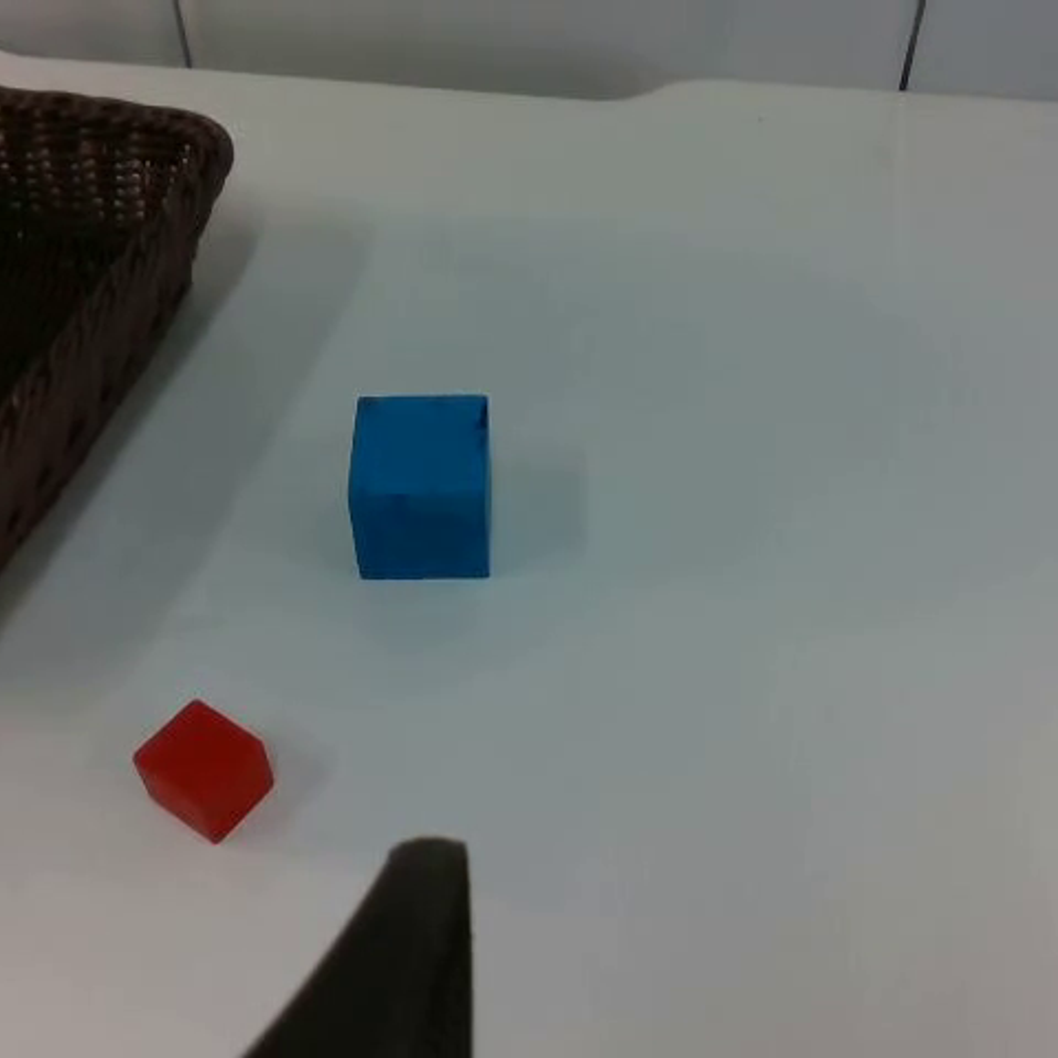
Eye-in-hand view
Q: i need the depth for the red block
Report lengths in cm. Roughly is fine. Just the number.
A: 43
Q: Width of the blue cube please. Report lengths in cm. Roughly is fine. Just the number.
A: 5
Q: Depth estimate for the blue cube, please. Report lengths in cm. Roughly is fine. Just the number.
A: 47
